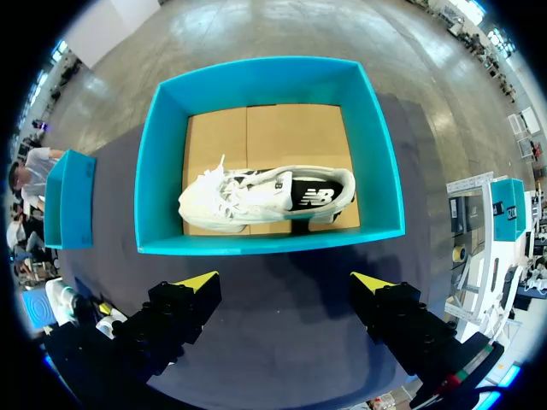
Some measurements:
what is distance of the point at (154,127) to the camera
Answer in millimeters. Around 221mm.
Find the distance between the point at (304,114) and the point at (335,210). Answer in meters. Around 0.236m.
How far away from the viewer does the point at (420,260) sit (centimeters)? Roughly 33.2cm from the viewpoint.
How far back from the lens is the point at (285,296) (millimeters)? Approximately 321mm.
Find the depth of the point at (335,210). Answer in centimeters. Looks like 23.2cm.
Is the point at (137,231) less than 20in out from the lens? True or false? true
